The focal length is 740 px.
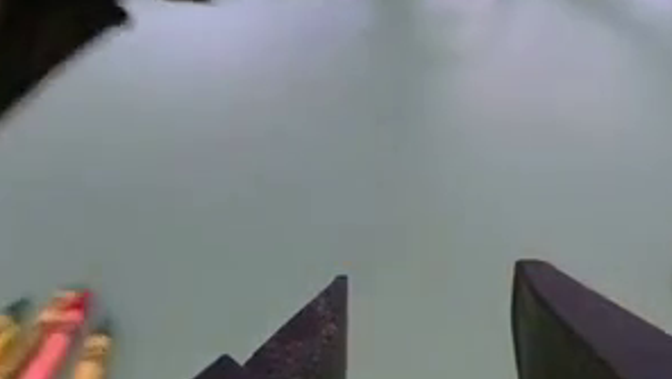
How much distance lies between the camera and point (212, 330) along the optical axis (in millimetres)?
287

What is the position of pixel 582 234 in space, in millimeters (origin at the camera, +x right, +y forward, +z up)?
(102, 304, -19)

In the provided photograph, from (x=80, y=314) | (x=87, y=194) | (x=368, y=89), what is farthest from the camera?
(x=368, y=89)

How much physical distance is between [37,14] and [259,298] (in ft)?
0.441

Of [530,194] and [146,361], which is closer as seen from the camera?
[146,361]

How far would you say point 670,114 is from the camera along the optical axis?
0.364 meters

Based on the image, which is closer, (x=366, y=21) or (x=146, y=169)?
(x=146, y=169)

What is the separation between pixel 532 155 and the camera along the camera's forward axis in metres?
0.350

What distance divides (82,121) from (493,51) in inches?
9.63

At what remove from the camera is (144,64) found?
0.476 metres

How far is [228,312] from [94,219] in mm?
99

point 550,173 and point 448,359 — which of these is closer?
point 448,359

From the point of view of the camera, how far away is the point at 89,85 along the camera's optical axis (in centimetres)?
46.2

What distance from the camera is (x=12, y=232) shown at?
13.84 inches

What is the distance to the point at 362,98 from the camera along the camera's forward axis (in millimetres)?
410

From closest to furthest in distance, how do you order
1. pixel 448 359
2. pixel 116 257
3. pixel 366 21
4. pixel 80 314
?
pixel 448 359
pixel 80 314
pixel 116 257
pixel 366 21

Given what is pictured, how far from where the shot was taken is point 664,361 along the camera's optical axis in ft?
0.235

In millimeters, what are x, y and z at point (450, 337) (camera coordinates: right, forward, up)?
(42, 271, -54)

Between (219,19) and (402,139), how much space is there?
20.9 centimetres

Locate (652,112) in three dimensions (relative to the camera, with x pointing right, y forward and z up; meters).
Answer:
(0.160, 0.367, 0.039)

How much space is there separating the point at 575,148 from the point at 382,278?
0.403ft

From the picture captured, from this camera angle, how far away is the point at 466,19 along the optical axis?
47.1 cm

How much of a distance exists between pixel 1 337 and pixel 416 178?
18.9 centimetres
